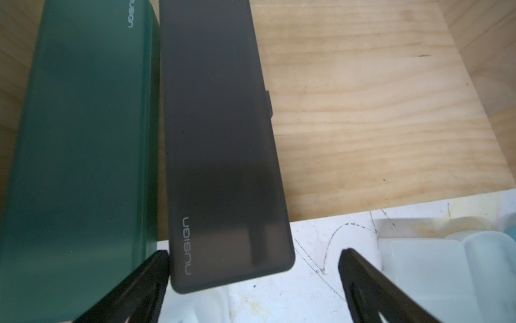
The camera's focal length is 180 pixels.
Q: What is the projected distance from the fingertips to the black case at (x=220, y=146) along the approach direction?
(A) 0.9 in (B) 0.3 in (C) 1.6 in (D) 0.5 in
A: (C) 1.6 in
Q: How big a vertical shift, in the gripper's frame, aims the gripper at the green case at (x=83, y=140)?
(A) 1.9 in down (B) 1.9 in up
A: (B) 1.9 in up
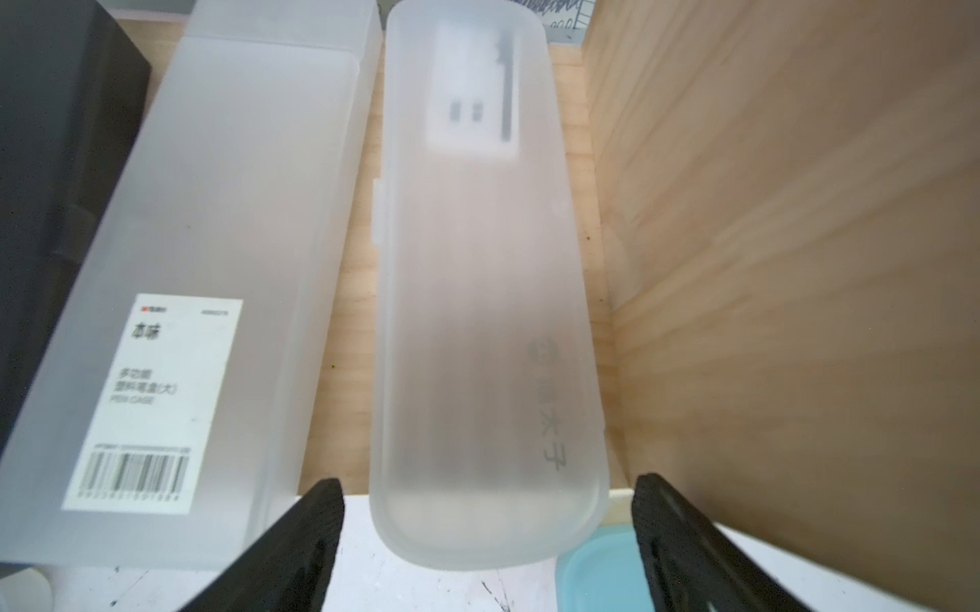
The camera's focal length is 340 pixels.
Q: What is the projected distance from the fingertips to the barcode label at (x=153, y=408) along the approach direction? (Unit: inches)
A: 0.4 in
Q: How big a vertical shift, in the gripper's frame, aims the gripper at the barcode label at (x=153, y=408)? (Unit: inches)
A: 0.7 in up
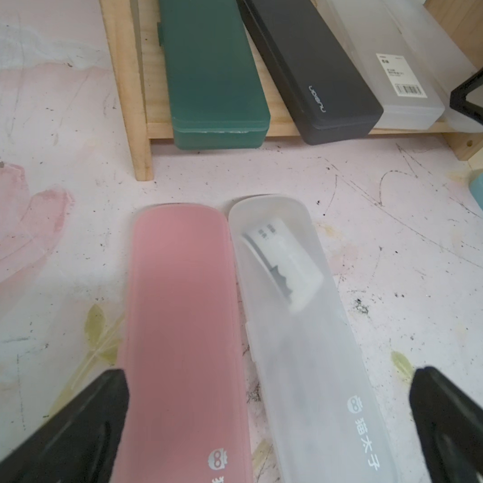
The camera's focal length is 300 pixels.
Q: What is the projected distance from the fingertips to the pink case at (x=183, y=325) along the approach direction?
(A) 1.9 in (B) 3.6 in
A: (B) 3.6 in
